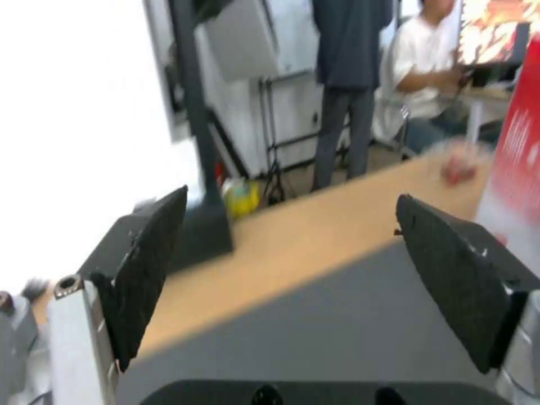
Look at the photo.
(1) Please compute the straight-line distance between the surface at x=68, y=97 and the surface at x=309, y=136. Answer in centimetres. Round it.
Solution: 271 cm
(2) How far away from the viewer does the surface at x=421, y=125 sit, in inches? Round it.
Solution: 70 in
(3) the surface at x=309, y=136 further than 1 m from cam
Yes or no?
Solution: Yes
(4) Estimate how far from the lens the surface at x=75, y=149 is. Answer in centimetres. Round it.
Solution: 55 cm
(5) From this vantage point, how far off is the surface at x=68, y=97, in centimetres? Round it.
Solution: 53 cm
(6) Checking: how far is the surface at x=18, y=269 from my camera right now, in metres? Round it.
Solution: 0.58 m
